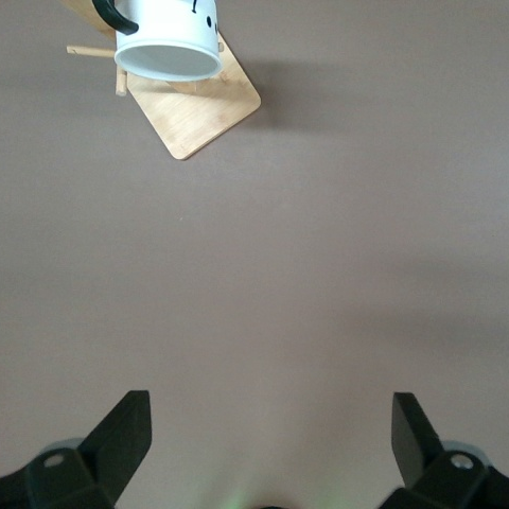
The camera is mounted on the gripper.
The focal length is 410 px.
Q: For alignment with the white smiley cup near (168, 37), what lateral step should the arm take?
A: Left by 3.8 inches.
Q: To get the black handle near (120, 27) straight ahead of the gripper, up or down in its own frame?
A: Up.
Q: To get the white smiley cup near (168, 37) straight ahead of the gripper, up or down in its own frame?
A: Up.
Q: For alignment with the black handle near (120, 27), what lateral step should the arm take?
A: Left by 5.1 inches.
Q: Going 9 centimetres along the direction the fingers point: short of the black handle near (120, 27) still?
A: Yep.
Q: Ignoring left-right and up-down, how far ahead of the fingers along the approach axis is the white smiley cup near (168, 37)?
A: 7.6 inches.
